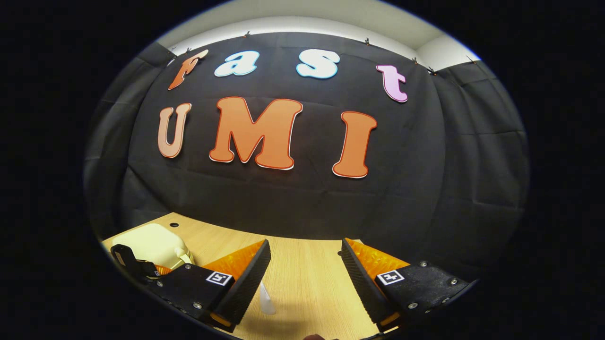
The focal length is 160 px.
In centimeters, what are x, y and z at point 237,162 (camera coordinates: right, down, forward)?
(-27.9, -5.4, 59.3)

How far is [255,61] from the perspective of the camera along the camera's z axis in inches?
21.16

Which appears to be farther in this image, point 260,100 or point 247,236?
point 247,236

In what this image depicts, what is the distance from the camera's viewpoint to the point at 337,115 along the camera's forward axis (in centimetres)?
59.4

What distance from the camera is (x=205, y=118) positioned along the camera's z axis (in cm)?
55.2

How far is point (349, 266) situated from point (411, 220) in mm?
860

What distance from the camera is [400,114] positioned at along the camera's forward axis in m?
0.610

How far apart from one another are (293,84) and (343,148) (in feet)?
1.268

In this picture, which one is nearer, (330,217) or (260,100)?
(260,100)

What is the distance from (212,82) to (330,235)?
1064mm

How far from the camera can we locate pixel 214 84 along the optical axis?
1.755 ft

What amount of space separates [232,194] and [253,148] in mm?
254

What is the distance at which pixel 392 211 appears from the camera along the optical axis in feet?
2.254

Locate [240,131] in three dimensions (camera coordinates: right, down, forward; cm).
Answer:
(-26.2, -19.4, 56.9)

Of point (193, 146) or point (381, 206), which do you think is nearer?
point (193, 146)

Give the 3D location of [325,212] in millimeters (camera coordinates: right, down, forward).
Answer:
(94, 198, 667)

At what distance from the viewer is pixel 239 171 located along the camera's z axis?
0.602 m

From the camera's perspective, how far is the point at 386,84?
0.574 metres

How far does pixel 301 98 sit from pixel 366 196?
571 millimetres

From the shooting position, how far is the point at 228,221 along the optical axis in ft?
2.161

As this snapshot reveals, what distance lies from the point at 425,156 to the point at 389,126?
0.956ft
